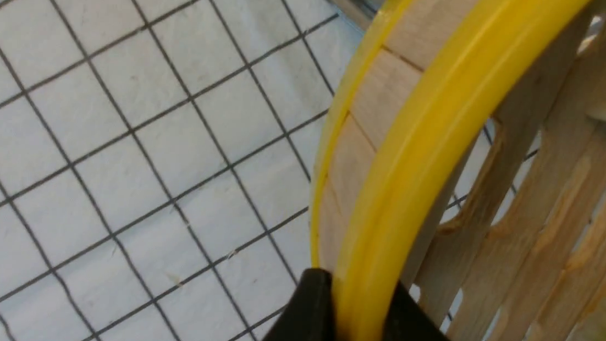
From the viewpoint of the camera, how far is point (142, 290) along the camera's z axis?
311mm

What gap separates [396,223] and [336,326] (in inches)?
0.93

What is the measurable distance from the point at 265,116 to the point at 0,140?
5.96 inches

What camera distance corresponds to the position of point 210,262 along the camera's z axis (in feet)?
1.03

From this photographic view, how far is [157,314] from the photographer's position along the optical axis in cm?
31.2

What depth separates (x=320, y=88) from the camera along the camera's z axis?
313mm

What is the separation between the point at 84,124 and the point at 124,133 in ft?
0.07

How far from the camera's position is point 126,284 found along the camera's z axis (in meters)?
0.31

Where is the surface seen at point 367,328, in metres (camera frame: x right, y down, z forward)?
(0.011, 0.028, 0.086)

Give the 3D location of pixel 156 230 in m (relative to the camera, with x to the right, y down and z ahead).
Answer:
(-0.089, 0.036, 0.309)

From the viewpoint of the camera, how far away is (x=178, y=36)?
0.30 m

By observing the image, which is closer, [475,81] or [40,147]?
[475,81]

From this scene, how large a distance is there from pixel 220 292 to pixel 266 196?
0.219ft

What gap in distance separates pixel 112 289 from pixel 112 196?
57mm

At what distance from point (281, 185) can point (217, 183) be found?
0.04 m

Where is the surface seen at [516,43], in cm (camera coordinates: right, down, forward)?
(3.1, -1.9, 7.2)

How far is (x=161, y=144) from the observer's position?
30.6 centimetres

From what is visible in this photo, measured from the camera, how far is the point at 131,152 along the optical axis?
305 millimetres

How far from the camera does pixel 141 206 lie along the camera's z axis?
30.8 centimetres

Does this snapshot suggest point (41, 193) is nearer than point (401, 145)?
No

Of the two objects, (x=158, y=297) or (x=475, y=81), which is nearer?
(x=475, y=81)
